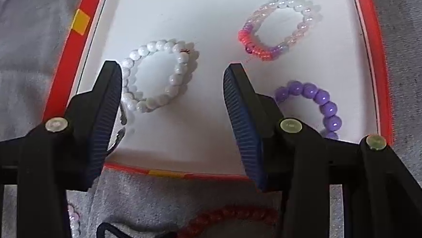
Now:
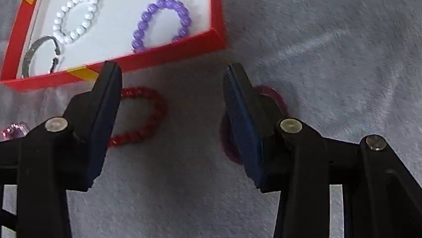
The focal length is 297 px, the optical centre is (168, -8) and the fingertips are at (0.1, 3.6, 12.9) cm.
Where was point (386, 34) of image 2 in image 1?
out of view
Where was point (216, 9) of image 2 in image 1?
[386, 115]
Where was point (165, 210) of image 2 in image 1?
out of view
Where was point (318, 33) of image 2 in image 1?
out of view
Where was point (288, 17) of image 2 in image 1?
out of view
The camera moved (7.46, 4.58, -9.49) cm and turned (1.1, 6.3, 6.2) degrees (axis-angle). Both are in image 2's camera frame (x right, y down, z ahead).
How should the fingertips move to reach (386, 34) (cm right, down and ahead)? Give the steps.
Match in image 1: out of view, so can't triangulate
Depth by eye: about 16.5 cm
Right of the camera: about 15.2 cm
Down from the camera: about 2.9 cm
Offset = (right, down, depth) - fingertips = (15.2, 2.9, 16.5) - (0.1, 3.6, 12.9) = (15.1, -0.7, 3.6) cm
If I closed now, would that point be between the fingertips? no
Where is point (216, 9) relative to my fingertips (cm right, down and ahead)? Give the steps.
Match in image 1: (386, 115)
Lens distortion: too large to triangulate
Depth by eye: about 22.9 cm
Right of the camera = (x - centre x) * depth / focal length = (216 - 168) * 22.9 / 297 = 3.7 cm
Down from the camera = (y - centre y) * depth / focal length = (9 - (-8)) * 22.9 / 297 = 1.3 cm
Offset = (right, down, depth) - fingertips = (3.7, 1.3, 22.9) - (0.1, 3.6, 12.9) = (3.6, -2.3, 10.0) cm
If I closed now, would that point be between the fingertips? no
